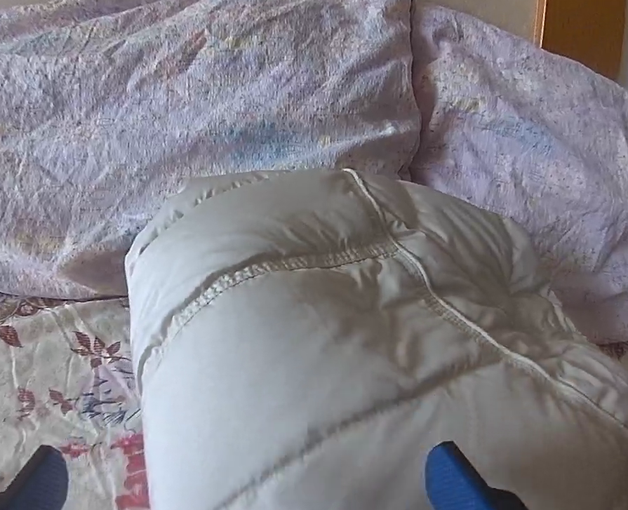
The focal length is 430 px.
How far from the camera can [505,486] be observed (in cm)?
11.5

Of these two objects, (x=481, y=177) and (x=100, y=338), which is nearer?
(x=100, y=338)

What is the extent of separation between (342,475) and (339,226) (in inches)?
5.18

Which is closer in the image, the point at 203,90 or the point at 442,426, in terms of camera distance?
the point at 442,426

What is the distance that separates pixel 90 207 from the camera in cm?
34.2

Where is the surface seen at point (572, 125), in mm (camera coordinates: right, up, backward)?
(289, 155, -403)

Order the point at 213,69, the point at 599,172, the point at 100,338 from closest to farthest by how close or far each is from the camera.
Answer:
the point at 100,338, the point at 213,69, the point at 599,172

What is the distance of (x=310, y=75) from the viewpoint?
359mm

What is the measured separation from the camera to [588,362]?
0.176 metres

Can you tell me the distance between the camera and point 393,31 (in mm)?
382

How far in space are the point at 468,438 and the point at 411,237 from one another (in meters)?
0.125

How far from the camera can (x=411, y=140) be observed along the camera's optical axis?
0.400m

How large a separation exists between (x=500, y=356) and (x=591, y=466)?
2.42 inches

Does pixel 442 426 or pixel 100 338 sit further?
pixel 100 338

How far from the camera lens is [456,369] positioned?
0.157 meters

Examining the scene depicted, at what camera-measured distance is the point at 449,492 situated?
0.094m

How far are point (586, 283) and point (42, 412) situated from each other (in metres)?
0.526

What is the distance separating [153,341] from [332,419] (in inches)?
3.83

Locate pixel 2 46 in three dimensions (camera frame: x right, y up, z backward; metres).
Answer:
(-0.311, 0.243, -0.332)

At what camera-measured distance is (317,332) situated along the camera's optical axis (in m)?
0.164

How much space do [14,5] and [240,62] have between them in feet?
1.148

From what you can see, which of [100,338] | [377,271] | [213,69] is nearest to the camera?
[377,271]

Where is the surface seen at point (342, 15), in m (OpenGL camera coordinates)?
(0.036, 0.239, -0.381)
